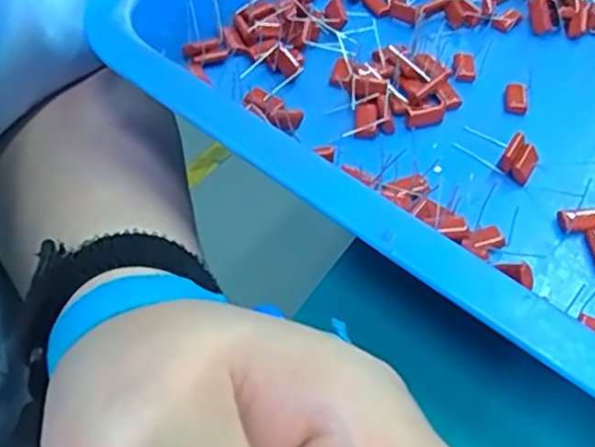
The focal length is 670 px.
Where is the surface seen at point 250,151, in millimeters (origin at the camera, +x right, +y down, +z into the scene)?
(-15, -23, 210)

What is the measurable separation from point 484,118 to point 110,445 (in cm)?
21.3

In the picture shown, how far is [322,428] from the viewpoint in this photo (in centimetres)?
11.7

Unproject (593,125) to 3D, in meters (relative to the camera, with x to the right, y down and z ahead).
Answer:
(0.125, -0.042, 0.281)

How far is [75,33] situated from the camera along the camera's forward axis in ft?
0.884

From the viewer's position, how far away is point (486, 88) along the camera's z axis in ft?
0.951

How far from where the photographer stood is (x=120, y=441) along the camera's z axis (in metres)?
0.113

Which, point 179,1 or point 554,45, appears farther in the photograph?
point 554,45

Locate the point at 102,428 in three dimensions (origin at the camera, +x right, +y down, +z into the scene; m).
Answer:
(-0.033, 0.035, 0.117)

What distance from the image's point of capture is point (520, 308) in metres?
0.181

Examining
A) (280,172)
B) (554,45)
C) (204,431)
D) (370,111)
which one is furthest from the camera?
(554,45)

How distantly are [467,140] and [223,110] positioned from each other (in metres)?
0.105

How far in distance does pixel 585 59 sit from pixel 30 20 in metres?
0.242

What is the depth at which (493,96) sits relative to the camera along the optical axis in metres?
0.286

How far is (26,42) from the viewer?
24.4 cm

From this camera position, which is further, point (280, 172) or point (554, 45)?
point (554, 45)

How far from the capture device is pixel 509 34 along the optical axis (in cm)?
31.8

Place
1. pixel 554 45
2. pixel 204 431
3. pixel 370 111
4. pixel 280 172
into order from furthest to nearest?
pixel 554 45 > pixel 370 111 > pixel 280 172 > pixel 204 431

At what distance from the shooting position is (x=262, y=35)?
299 millimetres

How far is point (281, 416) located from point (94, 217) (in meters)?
0.137

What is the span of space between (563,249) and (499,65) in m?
0.100

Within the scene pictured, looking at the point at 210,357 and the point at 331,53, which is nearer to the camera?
the point at 210,357

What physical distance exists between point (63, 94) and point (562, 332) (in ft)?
0.719
